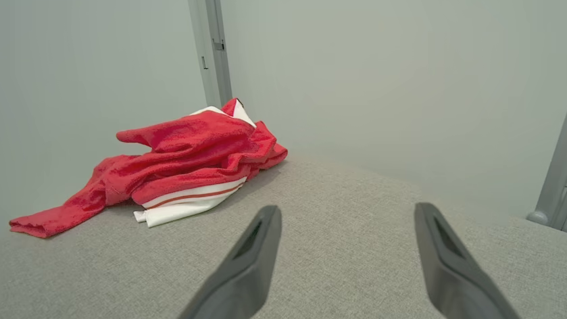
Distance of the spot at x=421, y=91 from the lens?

27.2 inches

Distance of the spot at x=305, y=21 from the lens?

34.0 inches

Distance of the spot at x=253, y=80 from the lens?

42.4 inches

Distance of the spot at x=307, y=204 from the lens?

15.9 inches

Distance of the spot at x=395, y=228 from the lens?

13.5 inches

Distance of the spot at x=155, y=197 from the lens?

16.0 inches

